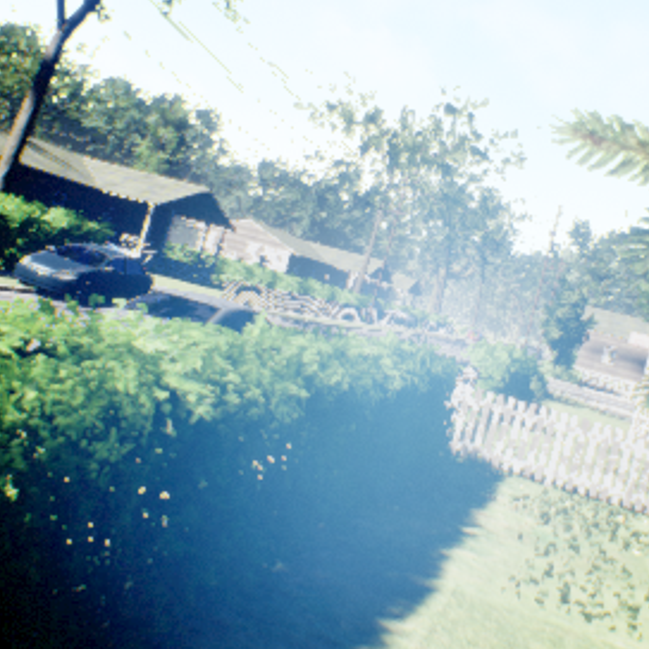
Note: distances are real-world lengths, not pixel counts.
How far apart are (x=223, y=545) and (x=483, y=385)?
1585 cm

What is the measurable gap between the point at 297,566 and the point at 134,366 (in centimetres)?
342

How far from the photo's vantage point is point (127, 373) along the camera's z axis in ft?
12.9

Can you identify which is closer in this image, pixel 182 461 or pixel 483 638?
pixel 182 461

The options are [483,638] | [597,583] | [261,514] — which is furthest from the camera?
[597,583]

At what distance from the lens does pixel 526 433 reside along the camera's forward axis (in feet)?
43.4

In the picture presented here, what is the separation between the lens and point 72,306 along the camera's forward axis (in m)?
4.44

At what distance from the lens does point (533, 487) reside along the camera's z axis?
41.5 ft

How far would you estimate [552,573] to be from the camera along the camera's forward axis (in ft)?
26.5

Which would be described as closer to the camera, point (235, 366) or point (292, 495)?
point (235, 366)

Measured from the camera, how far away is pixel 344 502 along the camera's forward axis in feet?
23.7

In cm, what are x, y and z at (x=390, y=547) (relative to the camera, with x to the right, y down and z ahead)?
(71, 221, 790)

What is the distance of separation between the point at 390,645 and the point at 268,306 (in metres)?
40.7

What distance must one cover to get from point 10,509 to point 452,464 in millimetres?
10512

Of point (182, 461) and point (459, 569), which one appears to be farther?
point (459, 569)

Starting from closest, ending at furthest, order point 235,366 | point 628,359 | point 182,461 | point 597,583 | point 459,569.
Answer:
point 182,461 < point 235,366 < point 459,569 < point 597,583 < point 628,359

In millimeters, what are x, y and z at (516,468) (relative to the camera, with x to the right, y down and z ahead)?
(3414, 2494, 13260)

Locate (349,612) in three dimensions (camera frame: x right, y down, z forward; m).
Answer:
(0.24, 2.19, 6.15)

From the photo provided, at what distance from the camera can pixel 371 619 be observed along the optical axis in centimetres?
610

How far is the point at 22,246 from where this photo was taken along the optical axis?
28.8m

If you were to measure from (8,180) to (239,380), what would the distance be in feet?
85.2

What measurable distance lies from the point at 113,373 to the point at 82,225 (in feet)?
86.0

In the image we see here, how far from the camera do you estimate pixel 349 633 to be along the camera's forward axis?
5776 mm
